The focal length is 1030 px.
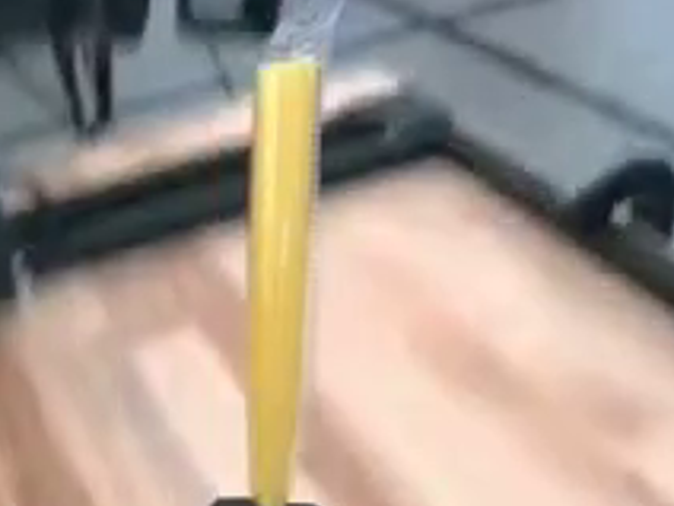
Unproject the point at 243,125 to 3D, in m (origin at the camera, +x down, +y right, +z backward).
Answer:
(-0.100, -0.078, -0.827)

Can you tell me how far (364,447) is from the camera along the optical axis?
1.663 feet

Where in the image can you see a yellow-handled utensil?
(278,294)

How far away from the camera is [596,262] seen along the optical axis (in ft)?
2.090

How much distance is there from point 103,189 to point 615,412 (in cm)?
39.7

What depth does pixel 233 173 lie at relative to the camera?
74.8cm

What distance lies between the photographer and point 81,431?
531mm

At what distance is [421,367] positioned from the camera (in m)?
0.560

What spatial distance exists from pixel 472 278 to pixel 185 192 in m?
0.221

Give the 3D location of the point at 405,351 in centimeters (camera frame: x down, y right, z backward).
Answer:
(5.5, 3.5, -57.2)

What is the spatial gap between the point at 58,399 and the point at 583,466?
27.6 centimetres

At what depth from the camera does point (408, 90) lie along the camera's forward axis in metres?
0.839

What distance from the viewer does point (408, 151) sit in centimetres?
76.8

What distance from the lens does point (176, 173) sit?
75.3 cm
